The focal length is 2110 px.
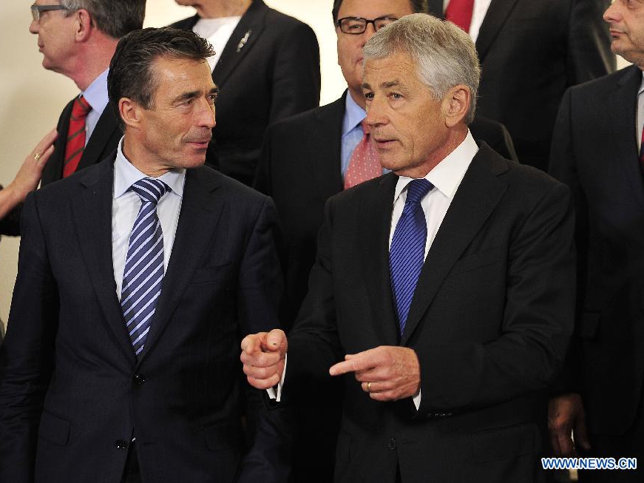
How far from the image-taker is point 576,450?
20.9 ft

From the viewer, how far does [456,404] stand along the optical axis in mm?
4648

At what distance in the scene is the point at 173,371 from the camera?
546 centimetres

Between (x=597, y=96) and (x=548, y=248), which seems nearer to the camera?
(x=548, y=248)

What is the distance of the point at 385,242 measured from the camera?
17.1 feet

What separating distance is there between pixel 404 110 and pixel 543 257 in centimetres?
64

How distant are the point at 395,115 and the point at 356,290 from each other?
0.48 m

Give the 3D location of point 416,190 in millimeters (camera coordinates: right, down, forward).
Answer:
(238, -129, 5308)

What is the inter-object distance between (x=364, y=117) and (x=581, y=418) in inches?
51.4

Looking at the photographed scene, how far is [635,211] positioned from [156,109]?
4.54 ft

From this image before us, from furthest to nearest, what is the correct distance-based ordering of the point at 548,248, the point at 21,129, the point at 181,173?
the point at 21,129 → the point at 181,173 → the point at 548,248

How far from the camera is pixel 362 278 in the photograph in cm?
521

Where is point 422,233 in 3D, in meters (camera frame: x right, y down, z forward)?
(0.25, -0.02, 5.16)

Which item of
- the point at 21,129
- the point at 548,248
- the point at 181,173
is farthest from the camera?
the point at 21,129

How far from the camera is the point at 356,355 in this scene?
4.47m

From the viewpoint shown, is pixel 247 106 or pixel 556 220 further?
pixel 247 106

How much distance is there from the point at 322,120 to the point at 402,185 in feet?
5.28

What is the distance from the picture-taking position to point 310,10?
1042cm

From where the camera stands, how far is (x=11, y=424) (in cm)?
572

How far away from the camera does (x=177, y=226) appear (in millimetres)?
5649

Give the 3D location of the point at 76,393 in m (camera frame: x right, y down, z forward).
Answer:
(-0.64, 0.39, 5.49)

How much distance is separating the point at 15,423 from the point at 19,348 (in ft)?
0.67

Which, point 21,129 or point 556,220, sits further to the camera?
point 21,129
